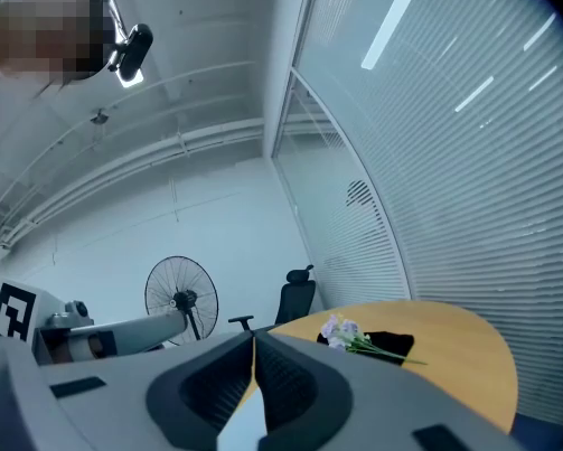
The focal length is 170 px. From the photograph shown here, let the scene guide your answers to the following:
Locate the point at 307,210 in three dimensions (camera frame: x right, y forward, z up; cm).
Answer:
(24.8, 163.5, 14.1)

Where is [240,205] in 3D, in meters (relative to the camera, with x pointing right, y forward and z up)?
(-0.510, 2.058, 0.258)

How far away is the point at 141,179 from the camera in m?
1.964

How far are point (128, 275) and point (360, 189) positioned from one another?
253.2 cm

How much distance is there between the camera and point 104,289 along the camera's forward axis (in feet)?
4.530

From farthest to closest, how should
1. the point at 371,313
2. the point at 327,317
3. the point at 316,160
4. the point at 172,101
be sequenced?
the point at 172,101
the point at 316,160
the point at 327,317
the point at 371,313

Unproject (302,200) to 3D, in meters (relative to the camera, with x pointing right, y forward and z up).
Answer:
(0.210, 1.674, 0.243)

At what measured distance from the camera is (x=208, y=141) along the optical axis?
1.853m

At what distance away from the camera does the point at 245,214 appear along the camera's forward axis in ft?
6.640

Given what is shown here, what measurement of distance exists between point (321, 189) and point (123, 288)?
8.125 ft

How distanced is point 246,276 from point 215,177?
4.575ft

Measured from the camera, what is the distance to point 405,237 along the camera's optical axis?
27.85 inches

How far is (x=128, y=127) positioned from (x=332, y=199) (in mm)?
2604

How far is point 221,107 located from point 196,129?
490mm

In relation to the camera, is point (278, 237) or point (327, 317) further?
point (278, 237)

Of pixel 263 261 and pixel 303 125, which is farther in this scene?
pixel 263 261

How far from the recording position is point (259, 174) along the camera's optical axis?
2.259m

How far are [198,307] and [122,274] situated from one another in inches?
52.45

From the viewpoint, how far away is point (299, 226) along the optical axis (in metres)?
1.906

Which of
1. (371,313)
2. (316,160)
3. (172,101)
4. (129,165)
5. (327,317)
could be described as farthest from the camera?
(172,101)

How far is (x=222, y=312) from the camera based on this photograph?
1609 millimetres

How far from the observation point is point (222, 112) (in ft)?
7.308

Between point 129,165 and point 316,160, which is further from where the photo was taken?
point 129,165
